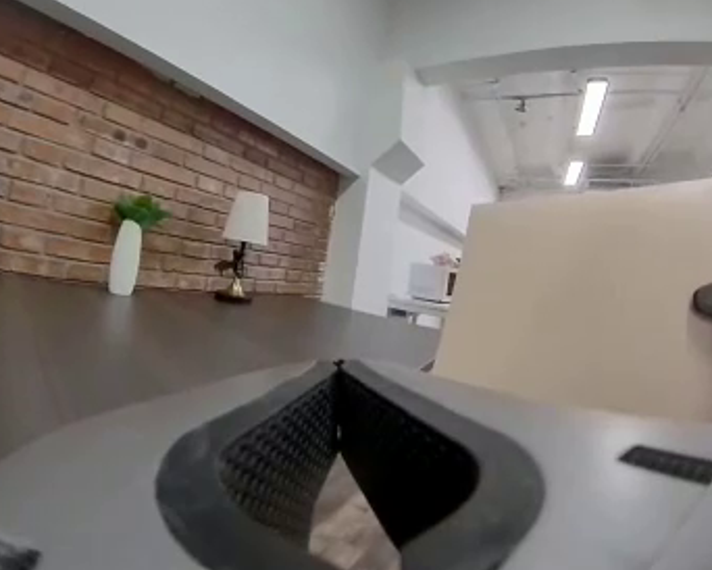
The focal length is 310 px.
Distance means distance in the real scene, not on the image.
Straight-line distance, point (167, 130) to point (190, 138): 3.6 in.
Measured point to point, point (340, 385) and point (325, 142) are 56.5 in apart.
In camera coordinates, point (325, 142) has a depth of 53.5 in.
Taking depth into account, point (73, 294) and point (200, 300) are 15.5 in apart.
